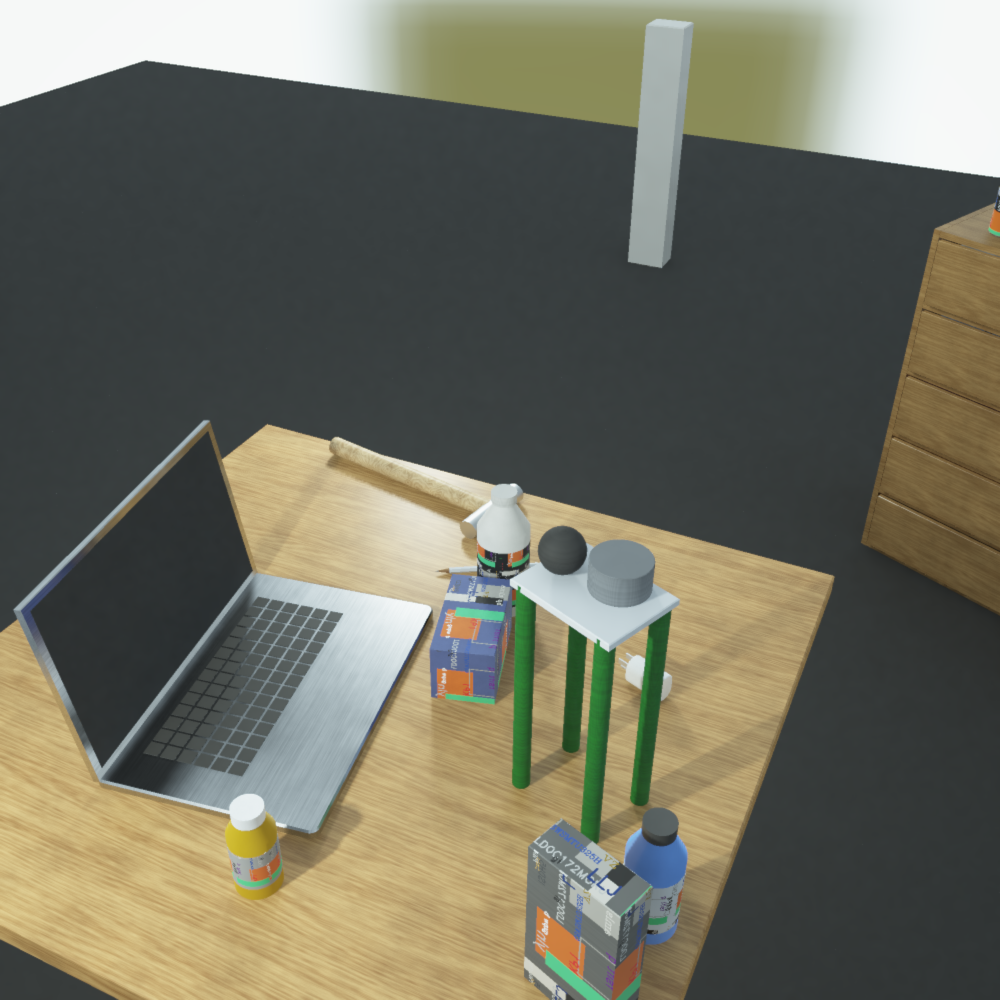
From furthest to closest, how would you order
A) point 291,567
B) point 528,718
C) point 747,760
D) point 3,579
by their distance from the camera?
point 3,579 → point 291,567 → point 747,760 → point 528,718

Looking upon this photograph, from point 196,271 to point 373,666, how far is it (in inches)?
121.74

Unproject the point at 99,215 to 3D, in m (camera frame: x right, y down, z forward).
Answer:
(-1.601, -1.138, 4.485)

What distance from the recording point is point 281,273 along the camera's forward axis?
13.176 ft

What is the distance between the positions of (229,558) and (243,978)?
0.519 metres

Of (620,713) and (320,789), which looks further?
(620,713)

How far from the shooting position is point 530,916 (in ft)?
2.969

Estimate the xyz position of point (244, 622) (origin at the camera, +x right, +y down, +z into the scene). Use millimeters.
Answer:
(-300, 144, 1318)

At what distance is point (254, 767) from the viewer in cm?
113.4

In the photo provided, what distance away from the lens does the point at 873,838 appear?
6.458 feet

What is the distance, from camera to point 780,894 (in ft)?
6.139

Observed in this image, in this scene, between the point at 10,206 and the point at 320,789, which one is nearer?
the point at 320,789

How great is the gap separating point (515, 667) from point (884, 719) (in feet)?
4.622

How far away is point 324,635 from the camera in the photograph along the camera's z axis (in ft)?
4.265

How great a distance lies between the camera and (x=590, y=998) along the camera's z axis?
88.9 cm

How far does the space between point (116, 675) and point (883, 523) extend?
195.4 centimetres

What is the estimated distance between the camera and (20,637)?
1312mm
